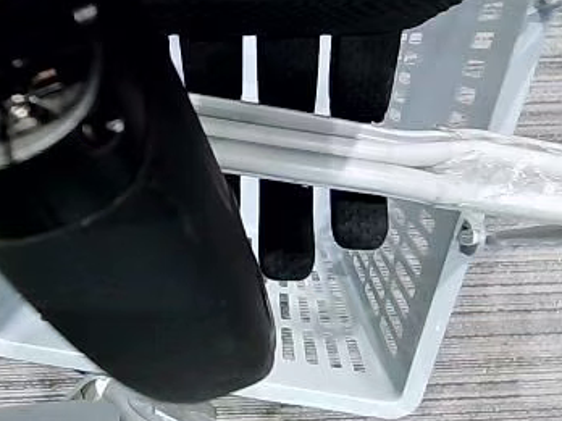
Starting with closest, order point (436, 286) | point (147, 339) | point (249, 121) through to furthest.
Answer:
point (147, 339) → point (249, 121) → point (436, 286)

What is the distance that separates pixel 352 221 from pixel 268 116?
0.047 meters

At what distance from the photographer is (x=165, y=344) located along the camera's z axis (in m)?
0.073

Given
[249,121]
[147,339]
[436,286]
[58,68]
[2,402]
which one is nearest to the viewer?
[58,68]

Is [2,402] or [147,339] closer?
[147,339]

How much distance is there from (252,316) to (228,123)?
0.044m

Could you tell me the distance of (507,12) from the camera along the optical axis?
0.245 m

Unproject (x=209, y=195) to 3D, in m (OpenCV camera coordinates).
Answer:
(-0.009, -0.002, 0.063)

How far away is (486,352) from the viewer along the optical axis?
0.619m

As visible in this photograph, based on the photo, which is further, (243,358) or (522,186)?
(522,186)

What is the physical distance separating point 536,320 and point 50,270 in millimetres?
681

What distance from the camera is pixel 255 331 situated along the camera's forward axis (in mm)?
84

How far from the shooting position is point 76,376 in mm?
579

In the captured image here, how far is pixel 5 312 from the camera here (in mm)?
295

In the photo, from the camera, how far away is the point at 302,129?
104mm

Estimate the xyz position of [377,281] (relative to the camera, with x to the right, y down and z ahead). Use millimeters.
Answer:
(68, 50, 356)

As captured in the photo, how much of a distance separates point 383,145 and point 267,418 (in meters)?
0.548

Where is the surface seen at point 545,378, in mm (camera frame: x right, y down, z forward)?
(315, 200, 617)

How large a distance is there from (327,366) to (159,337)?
0.294 metres

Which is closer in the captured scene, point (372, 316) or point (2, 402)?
point (372, 316)

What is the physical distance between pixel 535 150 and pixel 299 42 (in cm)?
6.0

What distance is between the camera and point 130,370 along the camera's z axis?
0.077 meters

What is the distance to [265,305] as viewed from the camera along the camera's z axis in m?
0.085
